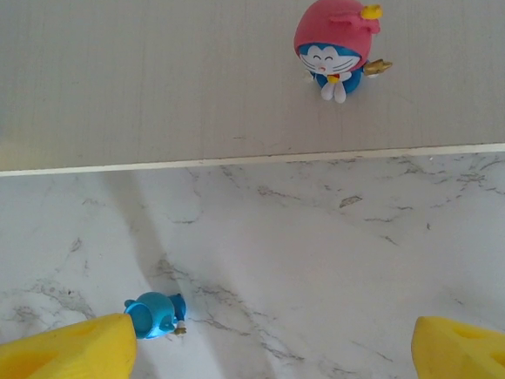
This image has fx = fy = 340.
### With y measured downward from the top of the image, whose center has the higher y number, the red-hooded toy near (335, 43) or the blue toy near (155, 314)?
the blue toy

### Shifting the blue toy near (155, 314) which way, left or right in the camera view, would widen the horizontal gap between it and the red-hooded toy near (335, 43)?
left

### If a robot that mixes up left and right were told to grab the one on the right in this view, which of the red-hooded toy near (335, 43) or the blue toy near (155, 314) would it grab?
the blue toy

### Would the blue toy near (155, 314) need a longer hook than the red-hooded toy near (335, 43) to pull it in to the camera?
yes

### If the screen darkens row by row starting at the top, which of the blue toy near (155, 314) or the red-hooded toy near (335, 43) goes dark first?
the red-hooded toy

